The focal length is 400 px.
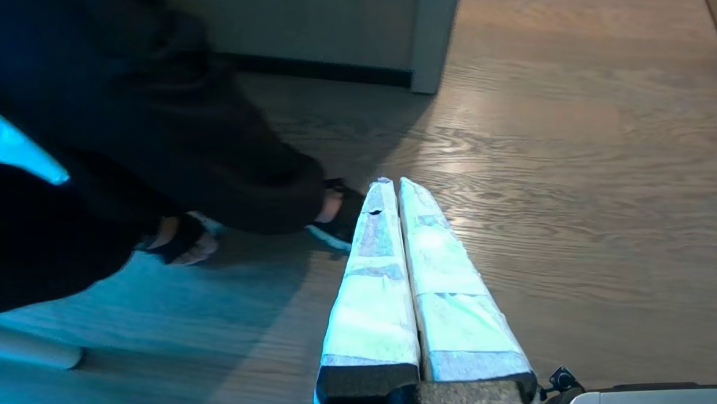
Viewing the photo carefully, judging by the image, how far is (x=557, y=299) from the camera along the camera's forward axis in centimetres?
74.0

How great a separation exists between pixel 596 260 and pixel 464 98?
47.8 centimetres

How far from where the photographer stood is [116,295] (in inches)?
29.96

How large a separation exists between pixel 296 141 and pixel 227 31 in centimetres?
30.7

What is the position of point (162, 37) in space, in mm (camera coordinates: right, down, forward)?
(-175, -147, 360)

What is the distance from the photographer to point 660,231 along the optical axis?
0.802 metres

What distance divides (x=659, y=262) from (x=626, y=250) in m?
0.062

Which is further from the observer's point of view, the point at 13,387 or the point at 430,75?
the point at 430,75

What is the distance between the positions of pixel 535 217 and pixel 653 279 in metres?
0.241

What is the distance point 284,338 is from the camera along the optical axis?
2.357 ft

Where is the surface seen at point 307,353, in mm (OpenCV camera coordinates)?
(-92, 270, 704)

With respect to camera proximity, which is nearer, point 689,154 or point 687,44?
point 689,154

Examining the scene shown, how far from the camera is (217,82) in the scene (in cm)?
41.0

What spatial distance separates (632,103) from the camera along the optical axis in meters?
0.978

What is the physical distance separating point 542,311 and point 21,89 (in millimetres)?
791

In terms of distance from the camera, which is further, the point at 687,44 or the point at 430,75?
the point at 687,44

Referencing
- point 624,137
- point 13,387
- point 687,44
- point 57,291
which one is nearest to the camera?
point 57,291

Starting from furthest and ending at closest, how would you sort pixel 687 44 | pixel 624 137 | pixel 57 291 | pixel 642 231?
pixel 687 44 > pixel 624 137 > pixel 642 231 > pixel 57 291

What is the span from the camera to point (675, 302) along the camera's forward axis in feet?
2.386

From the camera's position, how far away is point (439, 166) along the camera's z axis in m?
0.899

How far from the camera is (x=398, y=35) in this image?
877 millimetres

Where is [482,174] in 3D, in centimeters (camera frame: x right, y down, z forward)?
(27.6, -6.2, 88.9)

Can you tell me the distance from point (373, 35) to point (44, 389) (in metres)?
0.924
